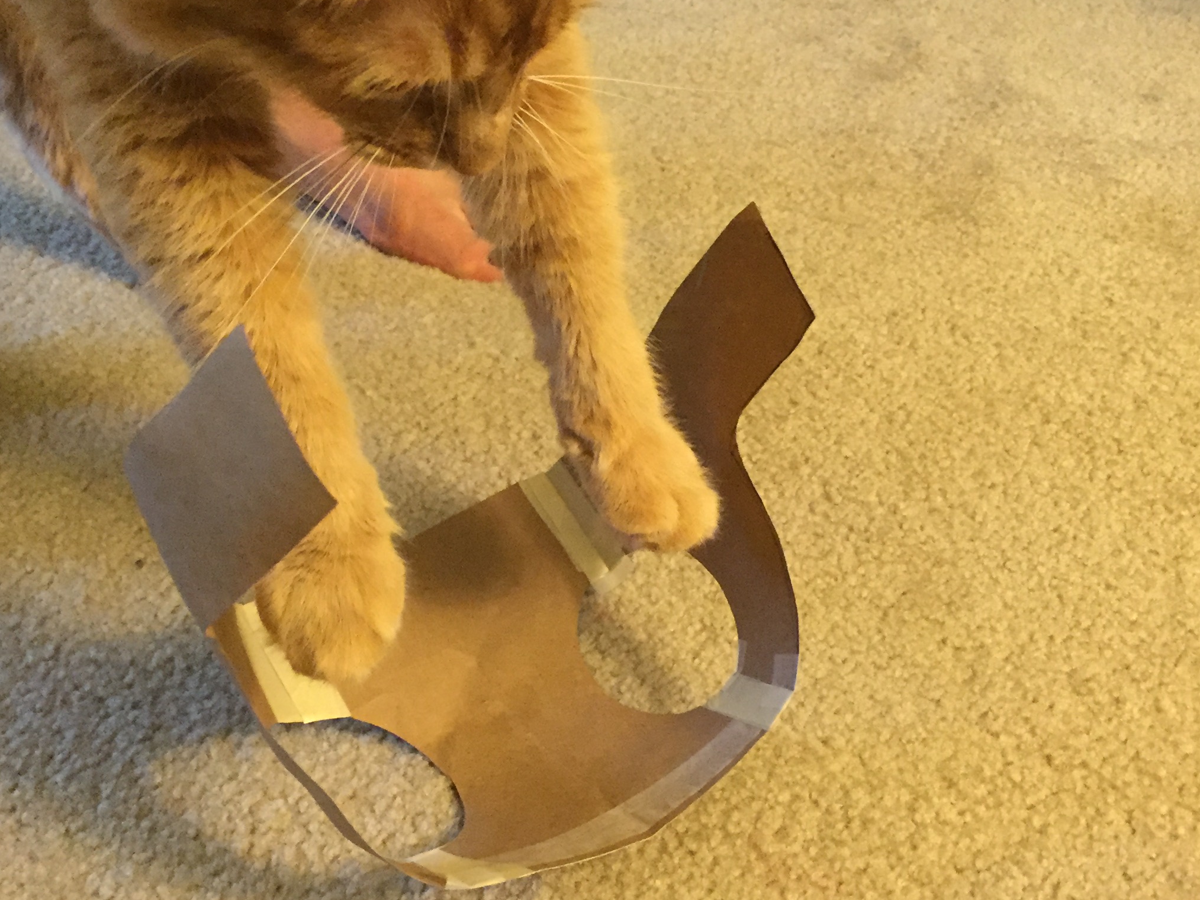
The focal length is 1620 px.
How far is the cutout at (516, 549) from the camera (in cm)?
51.3
